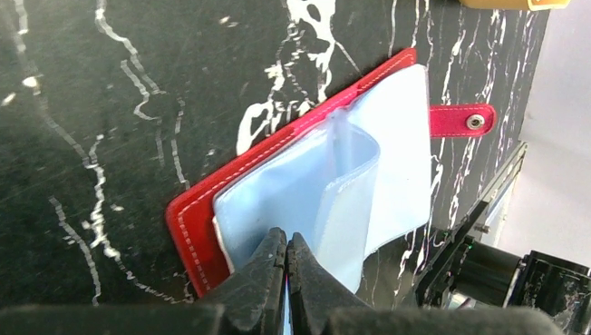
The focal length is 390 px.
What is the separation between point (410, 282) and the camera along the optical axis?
0.337 meters

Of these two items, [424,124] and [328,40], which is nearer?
[328,40]

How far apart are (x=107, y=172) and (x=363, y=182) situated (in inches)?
3.79

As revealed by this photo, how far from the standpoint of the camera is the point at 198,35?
0.109 m

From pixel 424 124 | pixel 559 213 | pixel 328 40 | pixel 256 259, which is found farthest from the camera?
pixel 559 213

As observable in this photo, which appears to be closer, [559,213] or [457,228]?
[457,228]

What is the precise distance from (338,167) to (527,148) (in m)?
0.575

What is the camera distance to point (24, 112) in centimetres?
8.0

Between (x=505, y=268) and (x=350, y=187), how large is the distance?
0.326 meters

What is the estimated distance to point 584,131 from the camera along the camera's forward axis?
0.561 m

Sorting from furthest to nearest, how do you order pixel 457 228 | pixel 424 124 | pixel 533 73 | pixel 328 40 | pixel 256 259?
1. pixel 533 73
2. pixel 457 228
3. pixel 424 124
4. pixel 328 40
5. pixel 256 259

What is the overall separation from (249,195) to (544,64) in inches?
23.04

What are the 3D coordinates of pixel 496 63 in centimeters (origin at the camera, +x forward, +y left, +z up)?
(36.8, -18.5, 9.6)

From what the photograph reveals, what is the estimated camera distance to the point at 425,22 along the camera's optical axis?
22.2 centimetres

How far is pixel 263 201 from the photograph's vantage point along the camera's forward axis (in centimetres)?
13.7

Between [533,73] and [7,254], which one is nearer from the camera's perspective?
[7,254]

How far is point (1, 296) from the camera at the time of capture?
0.275ft

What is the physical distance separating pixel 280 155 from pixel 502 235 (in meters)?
0.689

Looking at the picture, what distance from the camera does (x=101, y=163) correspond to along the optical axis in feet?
0.313

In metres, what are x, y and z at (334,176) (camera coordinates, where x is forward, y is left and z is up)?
(0.164, -0.016, -0.004)

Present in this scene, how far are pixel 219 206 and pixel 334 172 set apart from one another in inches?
2.28

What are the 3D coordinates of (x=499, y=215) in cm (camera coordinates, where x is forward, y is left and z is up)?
(64.5, -33.8, -8.0)

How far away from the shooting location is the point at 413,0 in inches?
8.05
